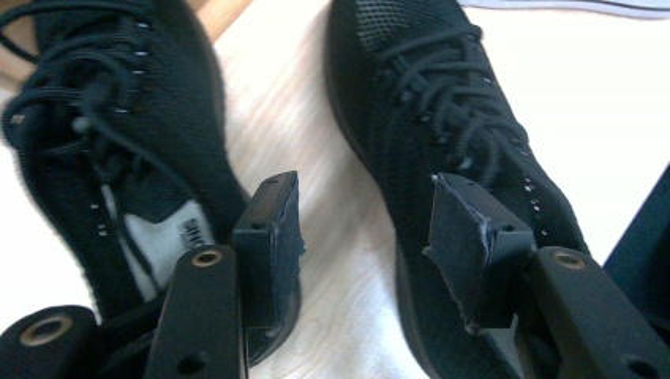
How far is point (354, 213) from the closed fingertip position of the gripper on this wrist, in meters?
0.119

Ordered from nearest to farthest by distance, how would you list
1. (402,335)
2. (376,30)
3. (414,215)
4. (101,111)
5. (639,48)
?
(101,111)
(414,215)
(376,30)
(402,335)
(639,48)

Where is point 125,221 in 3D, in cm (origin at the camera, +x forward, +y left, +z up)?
(15.2, 9.4, -1.4)

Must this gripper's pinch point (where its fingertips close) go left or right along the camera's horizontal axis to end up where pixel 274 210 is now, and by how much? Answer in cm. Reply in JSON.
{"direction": "left", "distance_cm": 2.5}

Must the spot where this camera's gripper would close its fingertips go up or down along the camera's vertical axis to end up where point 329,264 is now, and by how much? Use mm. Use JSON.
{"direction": "down", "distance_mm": 42}

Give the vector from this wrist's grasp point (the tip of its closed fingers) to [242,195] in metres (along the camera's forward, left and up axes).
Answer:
(0.057, 0.056, 0.005)

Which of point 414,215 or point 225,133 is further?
point 225,133

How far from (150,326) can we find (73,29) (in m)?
0.173

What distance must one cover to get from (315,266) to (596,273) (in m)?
0.177

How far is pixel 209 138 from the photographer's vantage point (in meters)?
0.167

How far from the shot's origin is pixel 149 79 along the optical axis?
6.03 inches

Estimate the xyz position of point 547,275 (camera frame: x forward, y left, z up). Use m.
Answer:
(0.066, -0.041, -0.017)

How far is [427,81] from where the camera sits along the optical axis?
17.8 cm

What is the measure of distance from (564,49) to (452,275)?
0.238 m

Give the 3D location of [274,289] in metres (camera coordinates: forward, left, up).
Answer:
(0.080, 0.014, -0.023)

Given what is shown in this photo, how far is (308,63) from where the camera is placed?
0.251m

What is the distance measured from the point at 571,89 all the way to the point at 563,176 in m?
0.064

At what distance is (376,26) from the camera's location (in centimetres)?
19.6

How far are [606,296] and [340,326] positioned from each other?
0.180 metres

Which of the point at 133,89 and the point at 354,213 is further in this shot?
the point at 354,213

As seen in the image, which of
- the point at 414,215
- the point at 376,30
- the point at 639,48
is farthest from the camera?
the point at 639,48

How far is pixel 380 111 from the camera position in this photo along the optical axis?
0.623 ft

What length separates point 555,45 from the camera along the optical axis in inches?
9.69

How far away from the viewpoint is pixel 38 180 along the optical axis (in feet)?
0.412

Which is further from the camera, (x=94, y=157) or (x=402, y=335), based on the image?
(x=402, y=335)

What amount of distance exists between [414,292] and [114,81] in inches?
6.47

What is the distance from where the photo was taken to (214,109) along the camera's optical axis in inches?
7.37
